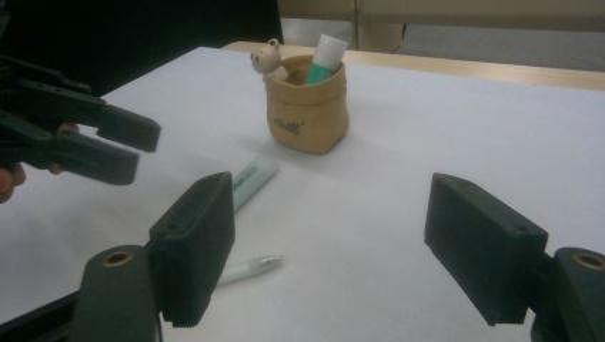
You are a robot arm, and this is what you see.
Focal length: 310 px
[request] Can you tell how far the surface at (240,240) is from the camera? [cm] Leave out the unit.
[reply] 24.9
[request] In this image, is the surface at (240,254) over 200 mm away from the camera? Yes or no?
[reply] Yes
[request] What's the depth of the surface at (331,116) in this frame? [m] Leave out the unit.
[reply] 0.293
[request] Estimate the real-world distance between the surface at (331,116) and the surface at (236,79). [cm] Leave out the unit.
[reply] 26.0
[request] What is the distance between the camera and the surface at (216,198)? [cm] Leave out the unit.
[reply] 8.2
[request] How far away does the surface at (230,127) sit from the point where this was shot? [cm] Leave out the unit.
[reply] 38.5
